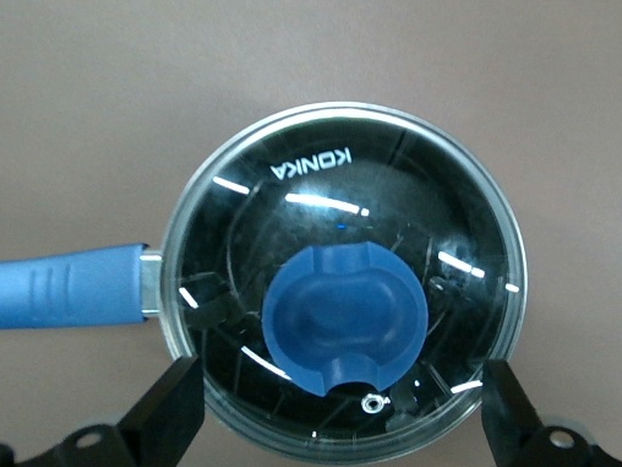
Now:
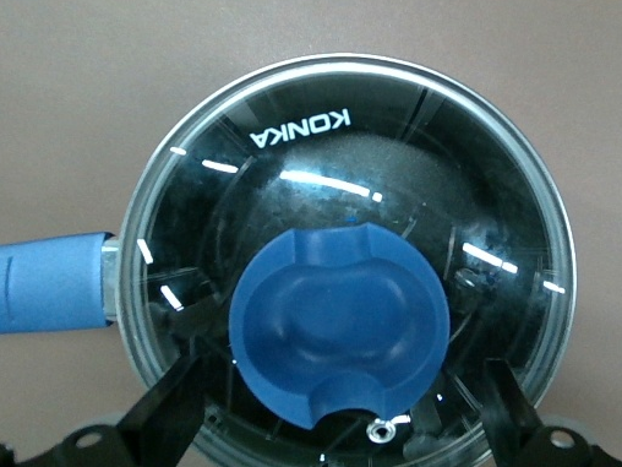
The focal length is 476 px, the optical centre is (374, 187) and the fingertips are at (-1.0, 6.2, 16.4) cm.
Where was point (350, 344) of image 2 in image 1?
[353, 333]
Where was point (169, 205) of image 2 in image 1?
[203, 223]
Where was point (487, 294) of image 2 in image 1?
[457, 295]
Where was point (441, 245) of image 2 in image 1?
[421, 256]
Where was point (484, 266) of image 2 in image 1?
[454, 273]
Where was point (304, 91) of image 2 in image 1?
[314, 133]
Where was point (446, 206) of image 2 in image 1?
[426, 224]
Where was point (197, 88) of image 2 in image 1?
[211, 116]
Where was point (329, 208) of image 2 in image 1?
[335, 227]
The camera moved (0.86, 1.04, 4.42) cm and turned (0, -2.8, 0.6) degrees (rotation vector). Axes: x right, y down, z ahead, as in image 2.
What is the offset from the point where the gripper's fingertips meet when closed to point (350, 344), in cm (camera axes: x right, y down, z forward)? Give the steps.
In image 1: (353, 333)
Lens distortion: small
Corrected for the turn = (353, 333) rotated by (0, 2.8, -0.6) degrees = (378, 333)
Shift in x = 378 - 350 = 28 px
Pixels from centre = 378 - 374 = 4 px
Depth = (focal length * move right - pixels from centre * move ahead) / shift = (476 * 0.86 - 4 * 4.42) / 28 = (409.36 - 17.68) / 28 = 391.68 / 28 = 14.0 cm
Right of the camera = (x - centre x) * depth / focal length = (350 - 374) * 14.0 / 476 = -0.7 cm
Down from the camera = (y - centre y) * depth / focal length = (344 - 187) * 14.0 / 476 = 4.6 cm
From the fingertips = (right, down, depth) - fingertips = (-0.7, 4.6, 14.0) - (-1.0, 6.2, 16.4) = (0.3, -1.6, -2.4) cm
If I closed now, would that point be between the fingertips? no
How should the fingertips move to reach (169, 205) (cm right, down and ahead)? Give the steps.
In image 1: (203, 223)
Lens distortion: small
Corrected for the turn = (203, 223) rotated by (0, 2.8, -0.6) degrees = (229, 224)
Shift in x = 229 - 169 = 60 px
Pixels from centre = 229 - 374 = -145 px
Depth = (focal length * move right - pixels from centre * move ahead) / shift = (476 * 0.86 - (-145) * 4.42) / 60 = (409.36 - (-640.9)) / 60 = 1050.26 / 60 = 17.5 cm
Right of the camera = (x - centre x) * depth / focal length = (169 - 374) * 17.5 / 476 = -7.5 cm
Down from the camera = (y - centre y) * depth / focal length = (205 - 187) * 17.5 / 476 = 0.7 cm
From the fingertips = (right, down, depth) - fingertips = (-7.5, 0.7, 17.5) - (-1.0, 6.2, 16.4) = (-6.5, -5.5, 1.1) cm
If I closed now, would that point be between the fingertips? no
